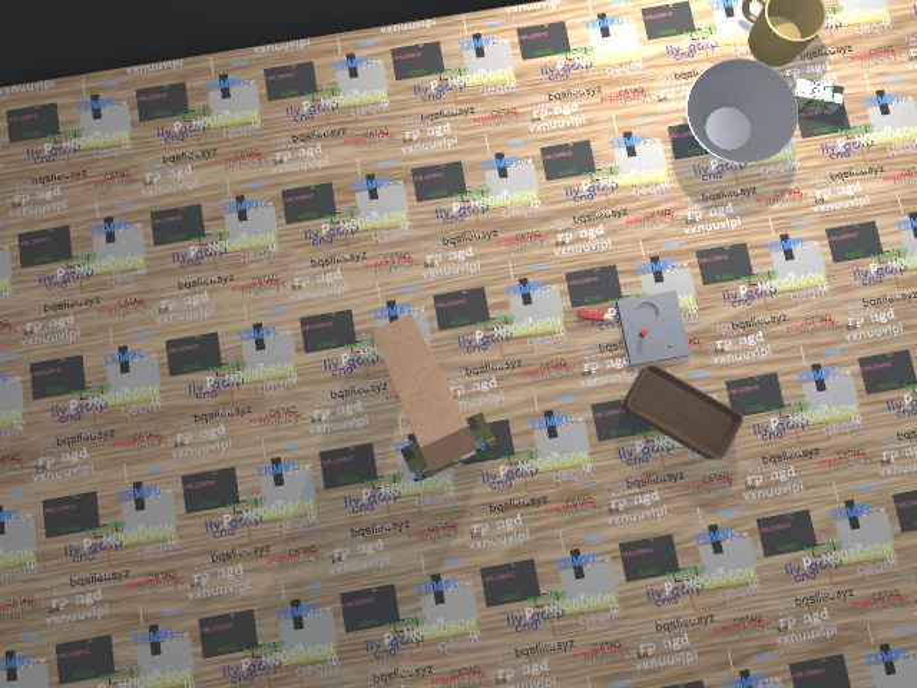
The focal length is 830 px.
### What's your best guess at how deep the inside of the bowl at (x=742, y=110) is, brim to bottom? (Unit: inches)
about 2.3 in

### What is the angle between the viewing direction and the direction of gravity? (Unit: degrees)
about 9°

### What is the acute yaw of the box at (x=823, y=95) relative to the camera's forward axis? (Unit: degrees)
about 80°

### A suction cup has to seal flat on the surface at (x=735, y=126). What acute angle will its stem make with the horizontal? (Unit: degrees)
about 90°

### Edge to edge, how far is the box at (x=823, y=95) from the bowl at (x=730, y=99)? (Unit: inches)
about 1.1 in

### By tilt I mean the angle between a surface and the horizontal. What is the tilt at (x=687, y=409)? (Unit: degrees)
about 0°

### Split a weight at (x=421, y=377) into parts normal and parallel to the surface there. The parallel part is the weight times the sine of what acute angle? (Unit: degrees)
about 46°

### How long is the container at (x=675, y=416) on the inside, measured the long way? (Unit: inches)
about 5.4 in

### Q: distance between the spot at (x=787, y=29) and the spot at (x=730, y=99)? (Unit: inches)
about 5.6 in

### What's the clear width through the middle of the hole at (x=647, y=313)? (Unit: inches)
about 1.2 in

